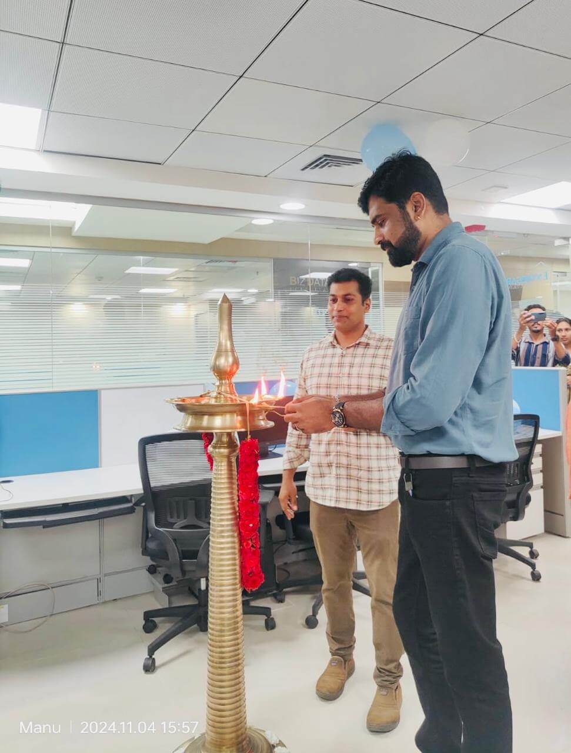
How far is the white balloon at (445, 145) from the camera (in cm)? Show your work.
Endpoints: (412, 139), (470, 139)
True size ~ 30.0 cm
Size in the image = 470 - 412 = 58 px
Focal length ~ 570 px
Distance from the camera = focal length * true size / size in the image = 570 * 30.0 / 58 = 294.8 cm
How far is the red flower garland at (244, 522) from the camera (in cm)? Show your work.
Endpoints: (208, 433), (248, 592)
True size ~ 41.3 cm
Size in the image = sqrt((248 - 208)**2 + (592 - 433)**2) = 164 px
Distance from the camera = focal length * true size / size in the image = 570 * 41.3 / 164 = 143.5 cm
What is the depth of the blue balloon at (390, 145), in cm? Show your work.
Endpoints: (361, 158), (408, 137)
True size ~ 26.1 cm
Size in the image = sqrt((408 - 361)**2 + (158 - 137)**2) = 51 px
Distance from the camera = focal length * true size / size in the image = 570 * 26.1 / 51 = 291.7 cm
